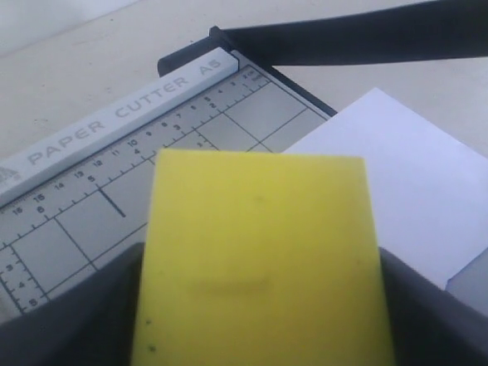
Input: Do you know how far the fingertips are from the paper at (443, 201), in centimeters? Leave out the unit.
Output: 12.0
